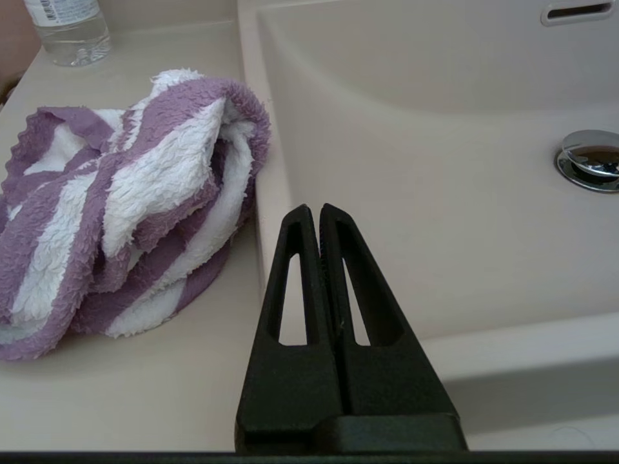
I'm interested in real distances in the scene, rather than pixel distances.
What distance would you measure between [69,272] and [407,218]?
0.236 m

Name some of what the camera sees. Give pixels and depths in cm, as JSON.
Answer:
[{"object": "towel", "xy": [109, 212], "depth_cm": 15.0}]

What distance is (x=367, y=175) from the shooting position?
1.165ft

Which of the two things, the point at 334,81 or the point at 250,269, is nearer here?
the point at 250,269

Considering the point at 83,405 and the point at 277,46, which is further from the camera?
the point at 277,46

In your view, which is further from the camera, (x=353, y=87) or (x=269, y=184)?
(x=353, y=87)

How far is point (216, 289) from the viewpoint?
8.90 inches

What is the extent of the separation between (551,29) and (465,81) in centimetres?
8.5

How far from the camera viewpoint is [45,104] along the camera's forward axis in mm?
364

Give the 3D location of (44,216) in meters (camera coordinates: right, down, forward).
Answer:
(-0.113, -0.007, 0.170)

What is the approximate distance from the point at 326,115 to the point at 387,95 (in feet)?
0.224

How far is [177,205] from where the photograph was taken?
0.154 meters

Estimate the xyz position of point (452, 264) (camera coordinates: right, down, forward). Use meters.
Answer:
(0.097, 0.022, 0.292)

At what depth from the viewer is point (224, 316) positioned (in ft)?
0.702

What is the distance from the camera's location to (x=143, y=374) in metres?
0.192

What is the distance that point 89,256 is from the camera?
159mm

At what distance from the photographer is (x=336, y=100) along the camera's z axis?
15.95 inches

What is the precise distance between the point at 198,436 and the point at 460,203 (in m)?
0.259
